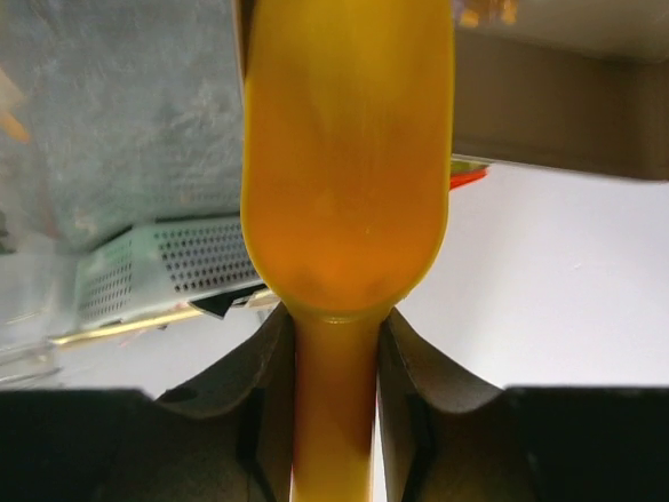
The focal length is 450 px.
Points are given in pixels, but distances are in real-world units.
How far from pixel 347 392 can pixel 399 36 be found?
0.089 meters

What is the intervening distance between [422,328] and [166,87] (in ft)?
1.912

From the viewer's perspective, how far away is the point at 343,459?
0.120m

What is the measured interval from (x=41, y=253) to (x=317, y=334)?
58.4 cm

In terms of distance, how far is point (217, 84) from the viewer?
24.6 cm

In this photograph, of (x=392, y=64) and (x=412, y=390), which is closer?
(x=412, y=390)

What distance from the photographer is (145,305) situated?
0.492 meters

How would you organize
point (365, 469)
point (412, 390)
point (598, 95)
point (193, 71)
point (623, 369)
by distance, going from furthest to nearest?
point (623, 369) → point (193, 71) → point (598, 95) → point (365, 469) → point (412, 390)

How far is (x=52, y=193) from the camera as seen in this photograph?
35.5 centimetres

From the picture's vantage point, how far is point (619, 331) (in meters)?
0.552

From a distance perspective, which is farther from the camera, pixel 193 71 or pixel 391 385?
pixel 193 71

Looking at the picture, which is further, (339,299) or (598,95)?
(598,95)

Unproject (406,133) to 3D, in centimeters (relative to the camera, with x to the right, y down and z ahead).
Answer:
(1.7, -2.8, 10.6)

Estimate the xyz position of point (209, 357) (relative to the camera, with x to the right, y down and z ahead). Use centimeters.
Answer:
(-22.7, 19.4, 82.3)

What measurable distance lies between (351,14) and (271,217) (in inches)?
1.93

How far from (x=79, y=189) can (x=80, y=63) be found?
19.4cm

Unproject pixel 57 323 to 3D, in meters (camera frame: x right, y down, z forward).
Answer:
(-0.396, 0.103, 0.643)

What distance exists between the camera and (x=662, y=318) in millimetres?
521

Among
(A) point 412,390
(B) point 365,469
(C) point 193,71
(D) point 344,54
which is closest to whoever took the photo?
(A) point 412,390

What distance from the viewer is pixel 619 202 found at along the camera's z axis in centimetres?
53.2

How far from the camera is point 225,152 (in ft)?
1.202

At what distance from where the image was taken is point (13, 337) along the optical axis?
603 mm
